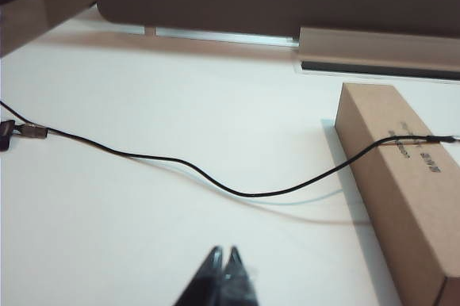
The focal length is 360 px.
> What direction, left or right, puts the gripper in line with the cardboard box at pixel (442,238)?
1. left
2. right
2
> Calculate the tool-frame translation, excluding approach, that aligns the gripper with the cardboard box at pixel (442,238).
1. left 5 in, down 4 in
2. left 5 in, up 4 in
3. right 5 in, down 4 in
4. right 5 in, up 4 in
3
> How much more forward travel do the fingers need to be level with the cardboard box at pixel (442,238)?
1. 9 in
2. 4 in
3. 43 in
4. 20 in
2
